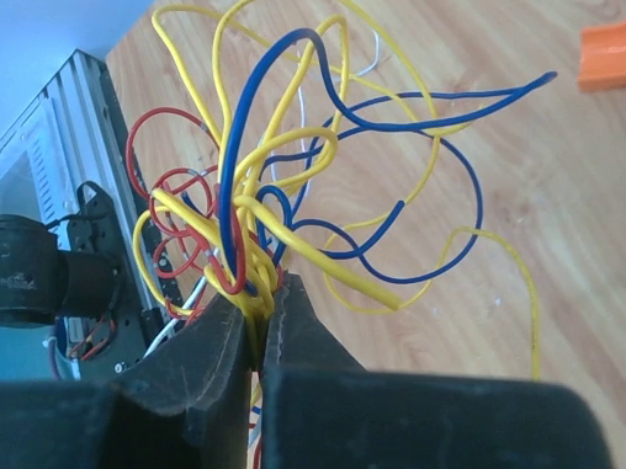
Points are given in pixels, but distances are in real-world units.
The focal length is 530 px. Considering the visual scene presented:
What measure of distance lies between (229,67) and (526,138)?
275 millimetres

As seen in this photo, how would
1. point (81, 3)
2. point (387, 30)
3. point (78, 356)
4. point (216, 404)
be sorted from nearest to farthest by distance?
1. point (216, 404)
2. point (387, 30)
3. point (78, 356)
4. point (81, 3)

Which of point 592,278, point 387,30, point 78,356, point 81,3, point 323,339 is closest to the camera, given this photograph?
point 323,339

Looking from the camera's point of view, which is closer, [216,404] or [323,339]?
[216,404]

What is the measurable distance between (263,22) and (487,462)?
48.8 cm

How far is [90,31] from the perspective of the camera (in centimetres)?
61.7

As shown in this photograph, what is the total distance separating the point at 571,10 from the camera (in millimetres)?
332

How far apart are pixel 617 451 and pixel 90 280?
41.3 centimetres

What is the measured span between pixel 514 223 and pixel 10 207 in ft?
1.996

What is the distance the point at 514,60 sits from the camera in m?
0.346

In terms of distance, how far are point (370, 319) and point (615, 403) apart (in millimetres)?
149

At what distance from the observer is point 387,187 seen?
0.382 m

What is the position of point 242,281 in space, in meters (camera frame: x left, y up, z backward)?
(0.016, -0.010, -0.119)

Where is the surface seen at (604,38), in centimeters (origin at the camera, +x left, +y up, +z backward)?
(-16.5, 11.1, -30.6)

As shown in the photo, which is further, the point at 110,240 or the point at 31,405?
the point at 110,240

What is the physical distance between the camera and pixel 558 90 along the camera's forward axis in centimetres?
32.9

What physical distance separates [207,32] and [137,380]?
49.5cm

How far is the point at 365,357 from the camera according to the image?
0.372 meters

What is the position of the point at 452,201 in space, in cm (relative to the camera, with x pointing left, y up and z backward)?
(-9.1, 2.2, -35.5)

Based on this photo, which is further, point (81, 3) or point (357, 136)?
point (81, 3)

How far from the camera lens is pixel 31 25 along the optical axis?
0.578 meters

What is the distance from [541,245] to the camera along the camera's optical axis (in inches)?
12.68

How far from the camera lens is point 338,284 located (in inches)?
15.40
